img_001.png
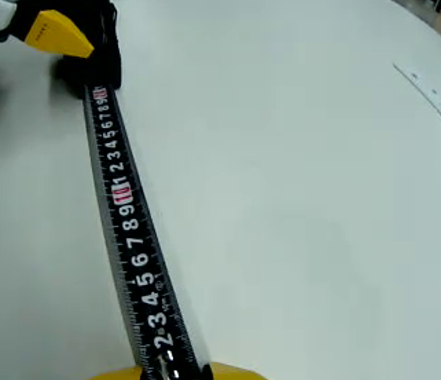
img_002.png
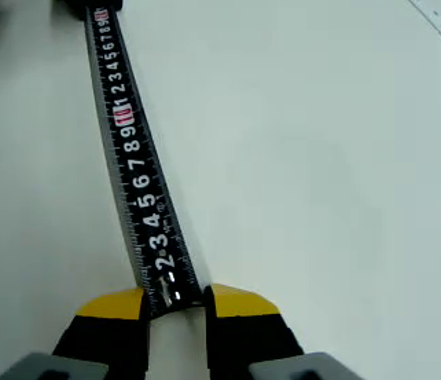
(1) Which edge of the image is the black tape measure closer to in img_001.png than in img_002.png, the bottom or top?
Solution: Bottom
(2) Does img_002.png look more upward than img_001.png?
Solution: No
